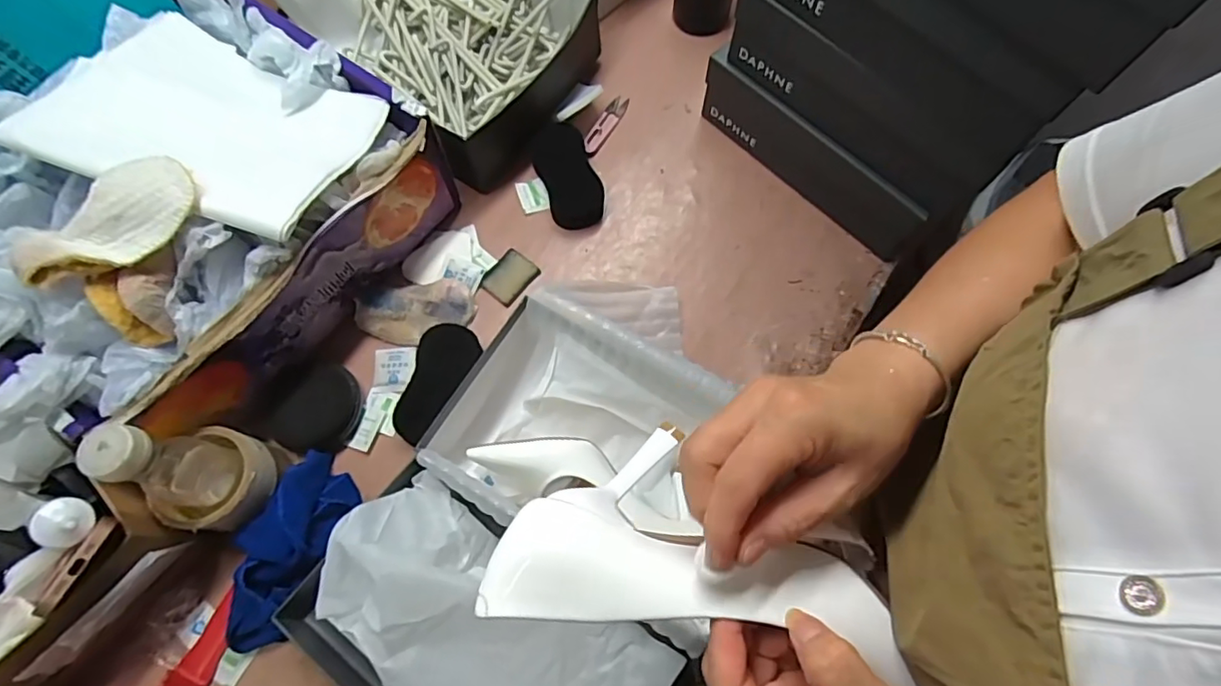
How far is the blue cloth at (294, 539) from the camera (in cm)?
54.0
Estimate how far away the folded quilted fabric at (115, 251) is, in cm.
47.5
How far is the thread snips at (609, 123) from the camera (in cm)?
74.6
